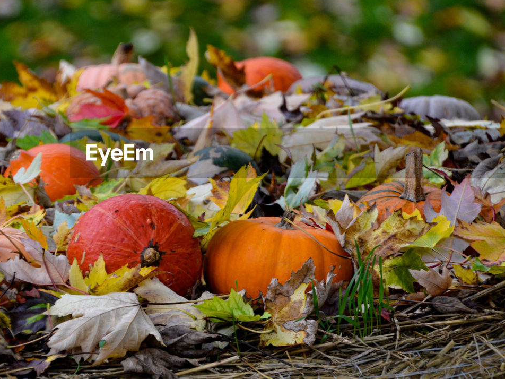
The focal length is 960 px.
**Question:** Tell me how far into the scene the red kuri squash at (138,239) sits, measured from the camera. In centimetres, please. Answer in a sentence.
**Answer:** From the lens, the red kuri squash at (138,239) is about 122.2 centimetres away.

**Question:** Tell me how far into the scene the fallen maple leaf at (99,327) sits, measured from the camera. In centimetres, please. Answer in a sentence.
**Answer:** From the lens, the fallen maple leaf at (99,327) is about 114.3 centimetres away.

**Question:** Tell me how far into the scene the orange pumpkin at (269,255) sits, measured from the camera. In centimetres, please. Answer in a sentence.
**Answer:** From the lens, the orange pumpkin at (269,255) is about 124.6 centimetres away.

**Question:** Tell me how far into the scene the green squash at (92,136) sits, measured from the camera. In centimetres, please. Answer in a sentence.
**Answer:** From the lens, the green squash at (92,136) is about 170.3 centimetres away.

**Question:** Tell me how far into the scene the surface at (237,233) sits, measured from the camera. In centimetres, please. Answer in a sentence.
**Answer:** From the lens, the surface at (237,233) is about 128.2 centimetres away.

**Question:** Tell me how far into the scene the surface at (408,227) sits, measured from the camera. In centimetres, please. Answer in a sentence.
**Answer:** From the lens, the surface at (408,227) is about 123.0 centimetres away.

